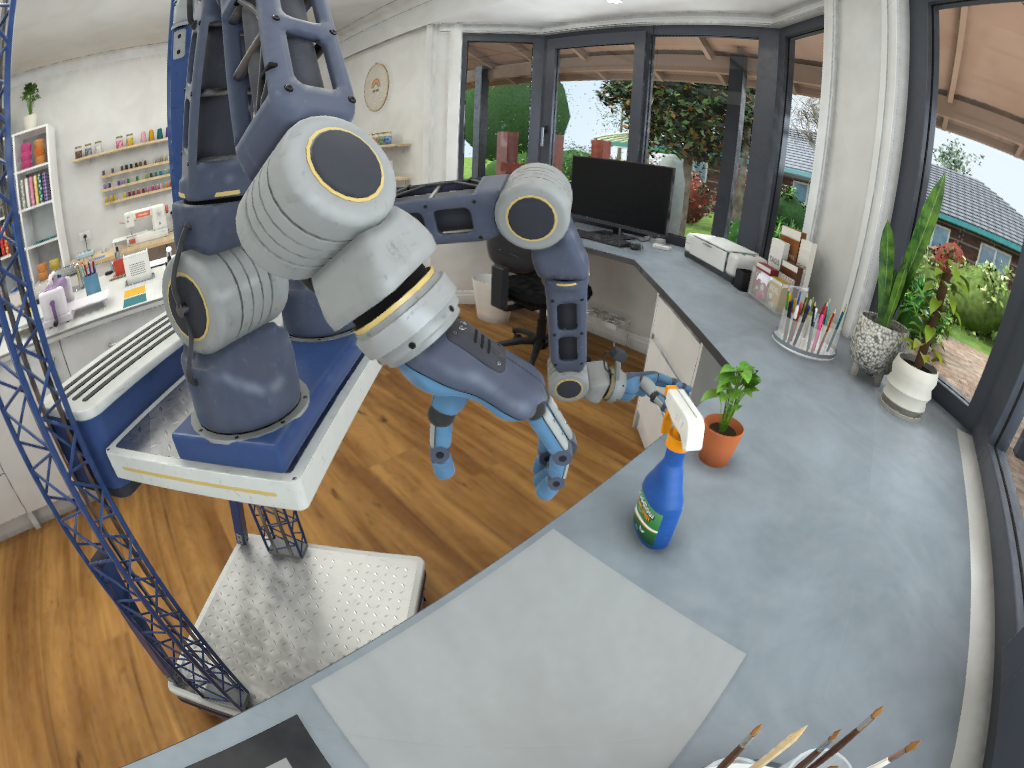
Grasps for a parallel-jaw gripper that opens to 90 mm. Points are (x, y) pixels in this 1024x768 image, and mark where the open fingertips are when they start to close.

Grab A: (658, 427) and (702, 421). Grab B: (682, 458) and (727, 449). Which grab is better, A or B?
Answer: A

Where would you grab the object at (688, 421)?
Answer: [[662, 436], [707, 427]]

